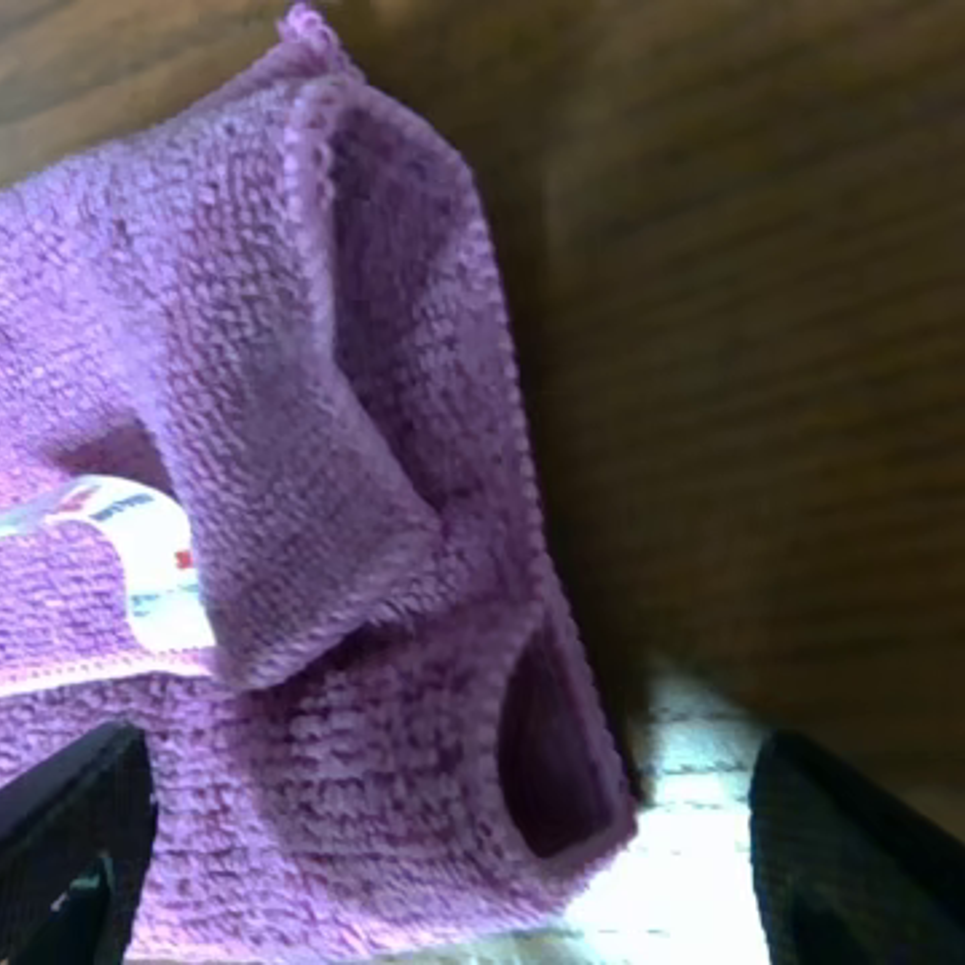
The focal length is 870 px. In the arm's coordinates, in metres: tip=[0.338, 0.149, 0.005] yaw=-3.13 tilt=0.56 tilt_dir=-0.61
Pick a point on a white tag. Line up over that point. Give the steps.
White tag: pixel (183, 631)
Spot straight below the gripper: (445, 797)
Error right in the image ≈ -0.037 m
Error up in the image ≈ 0.013 m
Image right, in the arm's axes = (cos(yaw), sin(yaw)) = (cos(-3.13), sin(-3.13)) = (-1.000, -0.012)
Image up, in the arm's axes = (-sin(yaw), cos(yaw)) = (0.012, -1.000)
Move = error right × image right + error up × image up = -0.037 × (-1.000, -0.012) + 0.013 × (0.012, -1.000) = (0.037, -0.013) m
Goal = tip + move = (0.338, 0.149) + (0.037, -0.013) = (0.375, 0.136) m
Length of the move = √(0.037² + (-0.013)²) = 0.039 m
Lined up before moving (within 0.02 m)? 0.039 ≥ 0.02, so no
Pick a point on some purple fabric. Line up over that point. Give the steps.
Purple fabric: pixel (197, 323)
Spot straight below the gripper: (445, 797)
Error right in the image ≈ -0.023 m
Error up in the image ≈ 0.051 m
Image right, in the arm's axes = (cos(yaw), sin(yaw)) = (cos(-3.13), sin(-3.13)) = (-1.000, -0.012)
Image up, in the arm's axes = (-sin(yaw), cos(yaw)) = (0.012, -1.000)
Move = error right × image right + error up × image up = -0.023 × (-1.000, -0.012) + 0.051 × (0.012, -1.000) = (0.024, -0.051) m
Goal = tip + move = (0.338, 0.149) + (0.024, -0.051) = (0.362, 0.098) m
Length of the move = √(0.024² + (-0.051)²) = 0.056 m
Lined up before moving (within 0.02 m)? 0.056 ≥ 0.02, so no
